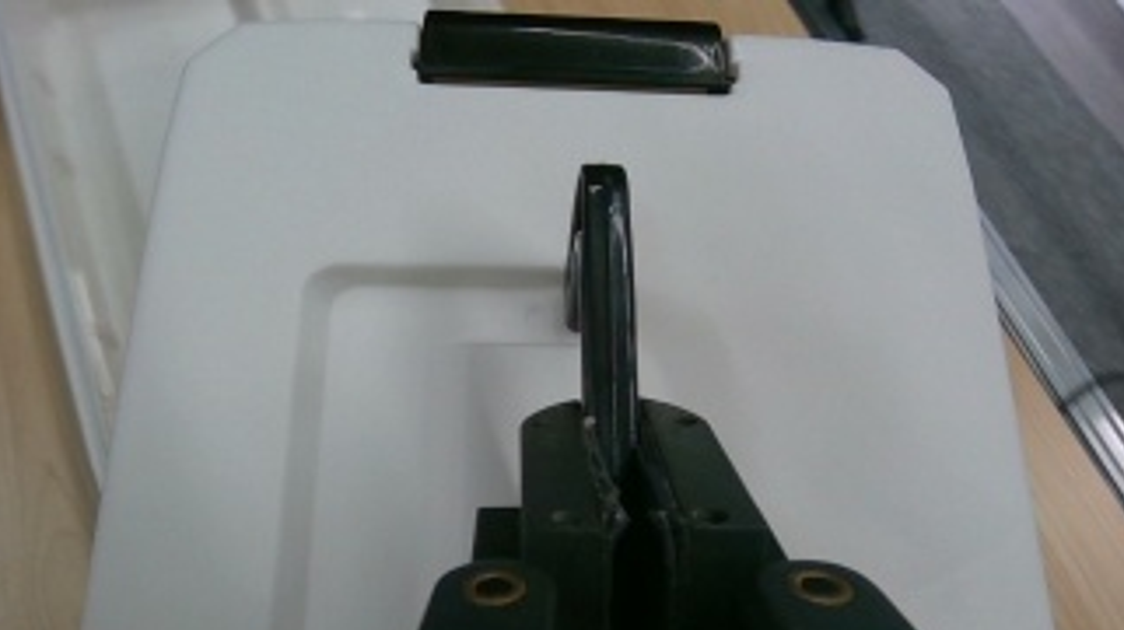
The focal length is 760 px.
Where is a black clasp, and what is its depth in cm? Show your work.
Position in the image: (572, 47)
Edges: (418, 46), (730, 58)
Size in the image = √((730 − 418)² + (58 − 46)²) = 312 px
True size ≈ 6.8 cm
Distance = focal length × true size ÷ size in the image = 760 × 6.8 ÷ 312 = 16.6 cm
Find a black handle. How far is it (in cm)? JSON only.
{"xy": [604, 278], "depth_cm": 10.3}
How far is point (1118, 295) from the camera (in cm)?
133.1
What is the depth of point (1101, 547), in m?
0.40
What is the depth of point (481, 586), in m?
0.07
